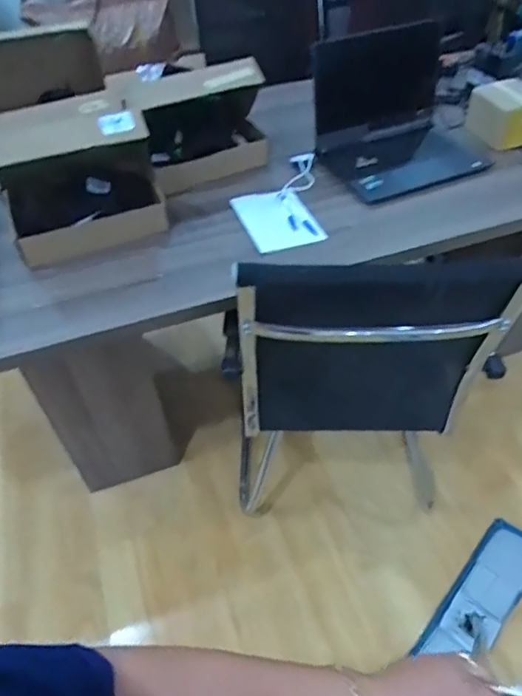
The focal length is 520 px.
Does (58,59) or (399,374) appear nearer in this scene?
(399,374)

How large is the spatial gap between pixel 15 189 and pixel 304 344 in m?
0.638

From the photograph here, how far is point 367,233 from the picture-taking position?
3.514ft

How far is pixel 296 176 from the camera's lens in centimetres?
122.1

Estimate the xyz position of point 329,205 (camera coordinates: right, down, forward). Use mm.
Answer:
(151, -315, 1143)

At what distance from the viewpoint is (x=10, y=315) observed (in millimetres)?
933

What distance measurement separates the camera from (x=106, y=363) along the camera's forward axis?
3.781 ft

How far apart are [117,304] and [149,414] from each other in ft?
1.633

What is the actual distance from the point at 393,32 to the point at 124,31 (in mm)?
1489

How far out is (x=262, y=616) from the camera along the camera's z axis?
1.282 meters

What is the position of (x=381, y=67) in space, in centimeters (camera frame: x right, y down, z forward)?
(28.3, -66.2, 121.9)

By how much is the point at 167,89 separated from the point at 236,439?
1.008 metres

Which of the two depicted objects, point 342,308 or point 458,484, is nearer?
point 342,308

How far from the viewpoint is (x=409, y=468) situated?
58.19 inches

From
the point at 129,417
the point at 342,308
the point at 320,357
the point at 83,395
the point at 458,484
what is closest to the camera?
the point at 342,308

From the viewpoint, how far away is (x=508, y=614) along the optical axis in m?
1.237

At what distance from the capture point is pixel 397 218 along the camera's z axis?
1.093m

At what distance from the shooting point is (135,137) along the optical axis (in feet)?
3.260

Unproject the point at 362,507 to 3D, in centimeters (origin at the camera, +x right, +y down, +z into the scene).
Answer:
(29.5, 46.3, 150.0)

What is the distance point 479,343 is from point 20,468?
168.6 centimetres

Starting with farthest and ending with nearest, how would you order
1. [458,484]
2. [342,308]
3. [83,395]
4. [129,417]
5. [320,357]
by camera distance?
[458,484] → [129,417] → [83,395] → [320,357] → [342,308]

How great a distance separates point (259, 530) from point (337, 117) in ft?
3.596

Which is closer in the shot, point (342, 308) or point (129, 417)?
point (342, 308)
